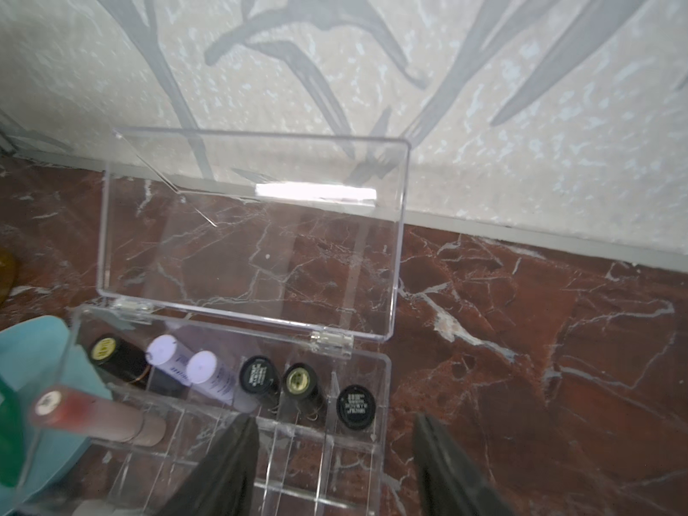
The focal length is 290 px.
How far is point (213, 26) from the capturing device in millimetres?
262

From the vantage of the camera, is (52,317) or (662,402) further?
(52,317)

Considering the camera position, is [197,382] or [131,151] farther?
[131,151]

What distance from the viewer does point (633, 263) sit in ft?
0.919

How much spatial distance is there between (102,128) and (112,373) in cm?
37.6

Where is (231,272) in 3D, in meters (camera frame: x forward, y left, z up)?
(0.292, 0.115, -0.014)

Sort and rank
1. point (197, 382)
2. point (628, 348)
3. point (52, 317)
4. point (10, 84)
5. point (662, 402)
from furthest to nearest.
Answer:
1. point (10, 84)
2. point (52, 317)
3. point (628, 348)
4. point (662, 402)
5. point (197, 382)

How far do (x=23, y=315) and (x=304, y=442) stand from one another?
0.997 ft

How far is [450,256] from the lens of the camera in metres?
0.293

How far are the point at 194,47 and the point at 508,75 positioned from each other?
286 millimetres

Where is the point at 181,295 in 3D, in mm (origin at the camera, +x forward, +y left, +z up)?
(279, 160, -35)

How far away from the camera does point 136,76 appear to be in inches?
12.53

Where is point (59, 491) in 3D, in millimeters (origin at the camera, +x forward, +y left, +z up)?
(192, 198, -151)

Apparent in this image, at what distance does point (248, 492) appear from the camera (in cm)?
8.5

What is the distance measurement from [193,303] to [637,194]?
0.427 metres

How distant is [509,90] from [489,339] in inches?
7.54

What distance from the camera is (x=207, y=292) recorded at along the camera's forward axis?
28.0 cm

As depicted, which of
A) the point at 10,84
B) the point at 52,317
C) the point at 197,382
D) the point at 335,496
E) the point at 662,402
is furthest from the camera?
the point at 10,84

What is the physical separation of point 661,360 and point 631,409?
0.051m

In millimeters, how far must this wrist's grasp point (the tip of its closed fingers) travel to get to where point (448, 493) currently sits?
38

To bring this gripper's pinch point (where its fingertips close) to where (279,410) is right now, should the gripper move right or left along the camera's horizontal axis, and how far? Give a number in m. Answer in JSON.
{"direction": "left", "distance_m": 0.035}

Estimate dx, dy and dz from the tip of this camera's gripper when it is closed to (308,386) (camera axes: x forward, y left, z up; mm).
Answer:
(58, 16, -12)

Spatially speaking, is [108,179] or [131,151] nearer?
[108,179]

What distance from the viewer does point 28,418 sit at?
0.710 feet

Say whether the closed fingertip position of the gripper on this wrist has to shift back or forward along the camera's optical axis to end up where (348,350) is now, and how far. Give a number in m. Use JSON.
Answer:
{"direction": "forward", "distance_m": 0.051}

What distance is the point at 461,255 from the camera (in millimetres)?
293

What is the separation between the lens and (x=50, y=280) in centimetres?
29.5
